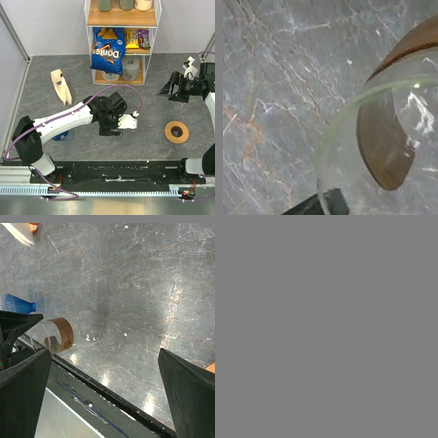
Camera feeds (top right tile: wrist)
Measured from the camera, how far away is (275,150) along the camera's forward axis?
324 mm

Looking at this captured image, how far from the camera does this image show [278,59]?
11.28 inches

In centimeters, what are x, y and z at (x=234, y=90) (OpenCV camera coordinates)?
(-5.6, -1.0, 31.2)

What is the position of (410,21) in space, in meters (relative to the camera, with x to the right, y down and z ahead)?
(0.041, -0.044, 0.239)

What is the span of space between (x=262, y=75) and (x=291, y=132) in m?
0.040

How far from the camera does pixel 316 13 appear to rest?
0.856 feet

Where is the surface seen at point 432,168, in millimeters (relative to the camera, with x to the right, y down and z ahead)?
(61, 37, 278)

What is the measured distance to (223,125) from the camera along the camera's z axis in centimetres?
33.1

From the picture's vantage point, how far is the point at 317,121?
0.298m

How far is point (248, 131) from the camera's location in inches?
12.79

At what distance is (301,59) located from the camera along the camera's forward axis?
280mm

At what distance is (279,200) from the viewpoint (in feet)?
1.137

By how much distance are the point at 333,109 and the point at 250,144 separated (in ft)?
0.235

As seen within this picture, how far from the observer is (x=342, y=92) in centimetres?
27.9
